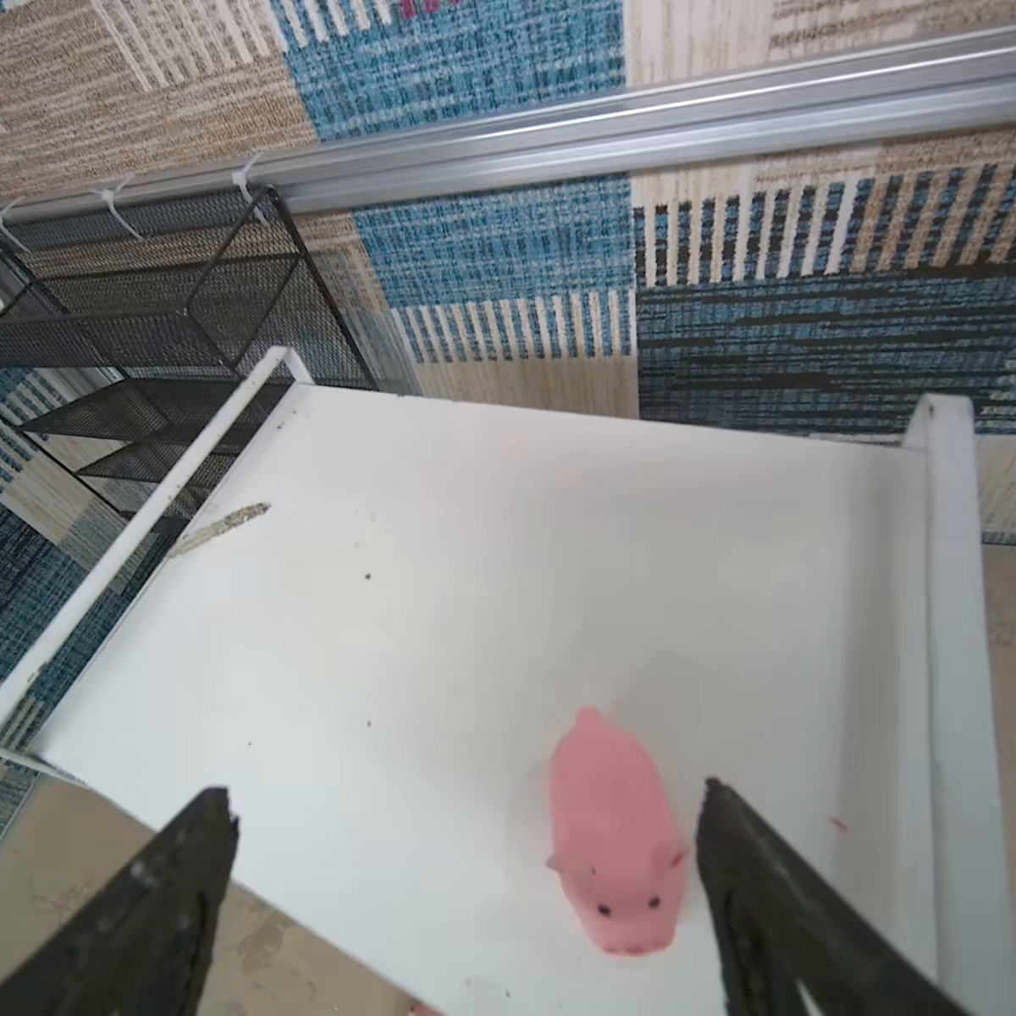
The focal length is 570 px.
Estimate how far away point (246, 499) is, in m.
0.275
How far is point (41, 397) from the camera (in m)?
0.665
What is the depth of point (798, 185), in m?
0.357
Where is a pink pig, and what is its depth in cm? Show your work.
Location: (618, 858)
Endpoints: (553, 853), (670, 811)
Size in the image = sqrt((670 - 553)^2 + (853 - 811)^2) = 124 px
Physical size ≈ 3.0 cm
Depth = focal length * physical size / size in the image = 570 * 3.0 / 124 = 13.8 cm
